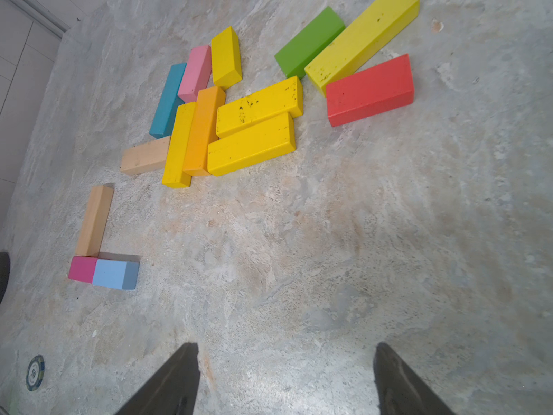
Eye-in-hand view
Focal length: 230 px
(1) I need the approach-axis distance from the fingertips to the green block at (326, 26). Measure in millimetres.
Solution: 194 mm
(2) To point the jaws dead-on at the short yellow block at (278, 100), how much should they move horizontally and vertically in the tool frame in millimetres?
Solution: 7 mm left, 84 mm up
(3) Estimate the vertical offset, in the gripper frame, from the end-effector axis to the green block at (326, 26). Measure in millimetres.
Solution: 138 mm up
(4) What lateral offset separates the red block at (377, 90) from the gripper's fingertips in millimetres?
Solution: 68 mm right
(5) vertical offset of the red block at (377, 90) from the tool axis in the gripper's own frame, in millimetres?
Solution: 91 mm up
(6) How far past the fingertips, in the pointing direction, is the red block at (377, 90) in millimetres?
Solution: 132 mm
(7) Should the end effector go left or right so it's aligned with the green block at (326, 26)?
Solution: right
